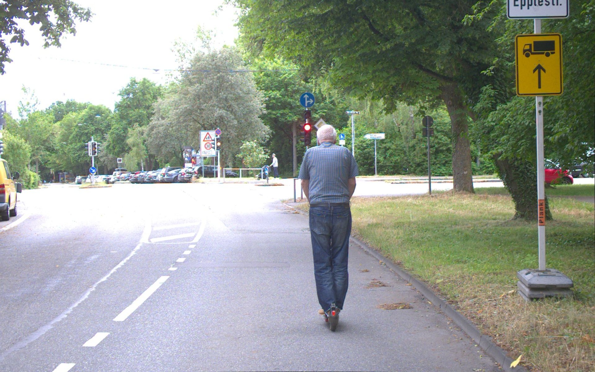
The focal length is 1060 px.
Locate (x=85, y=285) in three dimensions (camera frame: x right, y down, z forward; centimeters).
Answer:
(-269, 131, 1361)

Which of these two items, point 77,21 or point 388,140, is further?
point 388,140

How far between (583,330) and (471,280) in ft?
14.3

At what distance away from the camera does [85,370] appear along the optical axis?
7.94 metres

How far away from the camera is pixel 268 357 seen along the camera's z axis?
851cm

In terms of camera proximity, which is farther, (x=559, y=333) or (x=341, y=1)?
(x=341, y=1)

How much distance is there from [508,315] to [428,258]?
589 centimetres

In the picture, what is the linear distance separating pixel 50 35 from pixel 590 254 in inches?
495

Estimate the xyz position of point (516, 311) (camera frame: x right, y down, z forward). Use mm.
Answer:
(2059, 1195, 9883)

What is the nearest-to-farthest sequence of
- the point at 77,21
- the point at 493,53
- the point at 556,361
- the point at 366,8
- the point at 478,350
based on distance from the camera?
the point at 556,361, the point at 478,350, the point at 493,53, the point at 366,8, the point at 77,21

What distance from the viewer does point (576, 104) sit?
40.6ft

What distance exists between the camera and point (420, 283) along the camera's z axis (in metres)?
13.6

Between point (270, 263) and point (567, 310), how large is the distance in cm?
805

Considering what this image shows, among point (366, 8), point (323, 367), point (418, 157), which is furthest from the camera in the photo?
point (418, 157)

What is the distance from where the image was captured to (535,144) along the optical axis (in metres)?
15.0

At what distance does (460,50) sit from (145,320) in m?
9.27

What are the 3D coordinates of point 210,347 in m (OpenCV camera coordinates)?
(-0.72, 1.38, 8.96)

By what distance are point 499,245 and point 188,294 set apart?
19.5 feet

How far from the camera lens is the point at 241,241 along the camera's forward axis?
850 inches

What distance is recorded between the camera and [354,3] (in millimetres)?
20547

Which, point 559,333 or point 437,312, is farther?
point 437,312

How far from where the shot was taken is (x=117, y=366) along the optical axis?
8137 mm

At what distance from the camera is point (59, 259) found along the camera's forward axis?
17.7 metres
